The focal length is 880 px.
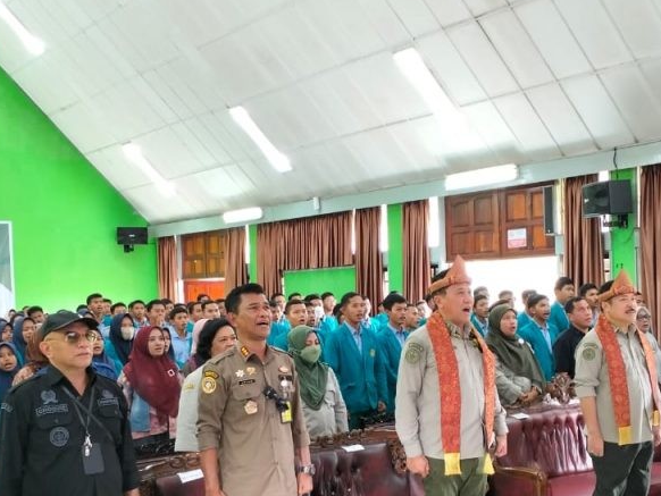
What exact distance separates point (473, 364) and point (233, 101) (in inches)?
321

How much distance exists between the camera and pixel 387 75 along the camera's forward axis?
966 centimetres

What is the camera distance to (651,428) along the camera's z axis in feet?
15.4

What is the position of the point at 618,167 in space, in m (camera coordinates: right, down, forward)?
(2.87, -0.80, 8.82)

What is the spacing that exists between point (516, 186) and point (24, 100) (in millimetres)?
9180

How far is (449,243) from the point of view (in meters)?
11.1

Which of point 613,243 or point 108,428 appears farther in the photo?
point 613,243

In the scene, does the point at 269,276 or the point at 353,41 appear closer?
the point at 353,41

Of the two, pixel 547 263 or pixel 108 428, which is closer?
pixel 108 428

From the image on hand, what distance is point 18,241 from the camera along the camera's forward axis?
49.4 ft

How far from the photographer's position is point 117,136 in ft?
47.5

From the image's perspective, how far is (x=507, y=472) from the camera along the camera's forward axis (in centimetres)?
525

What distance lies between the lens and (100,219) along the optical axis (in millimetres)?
16028

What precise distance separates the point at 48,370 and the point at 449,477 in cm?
193

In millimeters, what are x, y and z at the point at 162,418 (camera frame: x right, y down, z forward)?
(-1172, 1192, 6070)

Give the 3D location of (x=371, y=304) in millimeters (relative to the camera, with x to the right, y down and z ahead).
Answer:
(566, 779, 11943)

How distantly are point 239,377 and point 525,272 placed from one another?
7322 millimetres

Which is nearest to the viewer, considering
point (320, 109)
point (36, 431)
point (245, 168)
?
point (36, 431)

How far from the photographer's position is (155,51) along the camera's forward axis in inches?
463

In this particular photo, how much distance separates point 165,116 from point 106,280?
14.5 ft

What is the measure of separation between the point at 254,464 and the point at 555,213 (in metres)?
6.83

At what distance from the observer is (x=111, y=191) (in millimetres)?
16233

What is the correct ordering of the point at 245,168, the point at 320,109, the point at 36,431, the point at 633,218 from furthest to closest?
the point at 245,168, the point at 320,109, the point at 633,218, the point at 36,431
